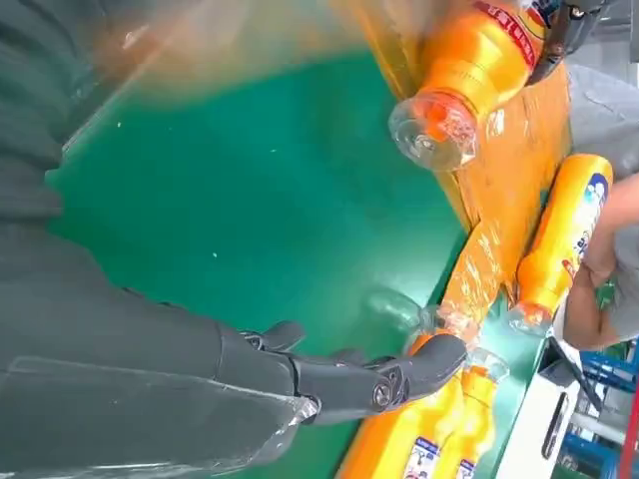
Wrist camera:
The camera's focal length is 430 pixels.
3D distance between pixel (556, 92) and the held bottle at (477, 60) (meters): 0.428
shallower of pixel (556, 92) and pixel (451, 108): pixel (451, 108)
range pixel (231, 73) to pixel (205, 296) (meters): 0.122
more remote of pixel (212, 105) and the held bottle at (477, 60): held bottle at (477, 60)
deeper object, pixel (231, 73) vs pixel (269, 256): pixel (269, 256)
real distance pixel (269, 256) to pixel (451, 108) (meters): 0.158
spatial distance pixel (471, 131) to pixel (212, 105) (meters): 0.172
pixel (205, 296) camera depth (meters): 0.246
